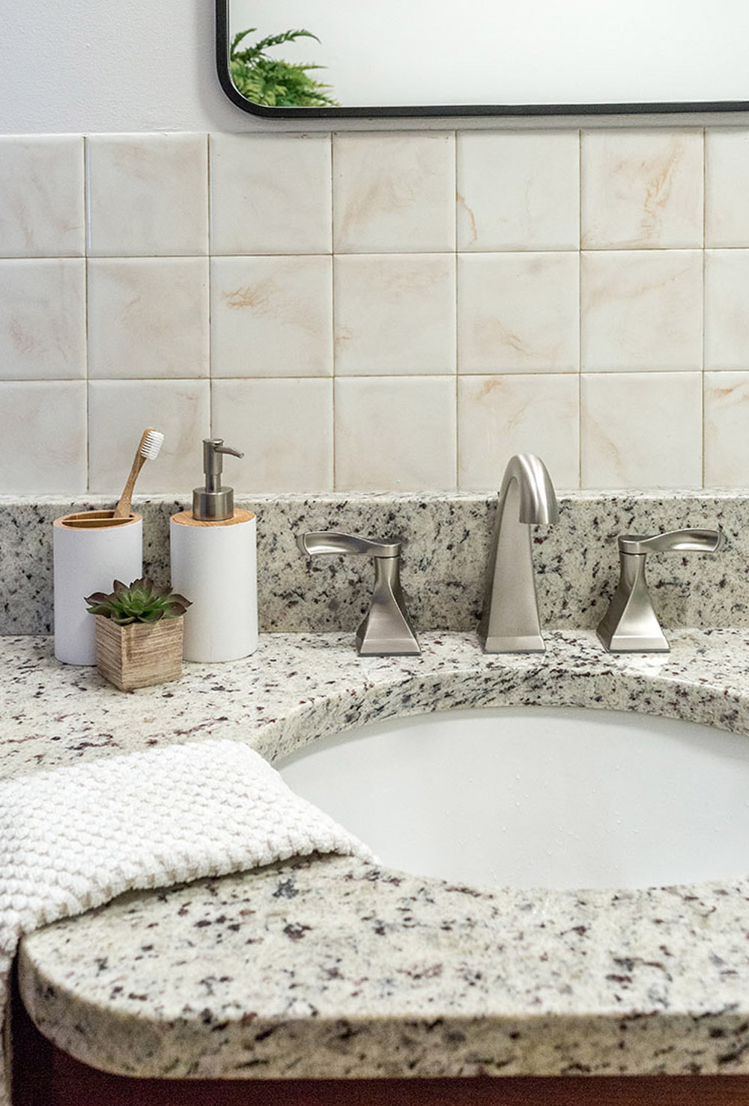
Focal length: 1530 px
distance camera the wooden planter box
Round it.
119 centimeters

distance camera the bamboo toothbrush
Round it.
128 centimeters

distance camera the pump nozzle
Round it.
128 centimeters

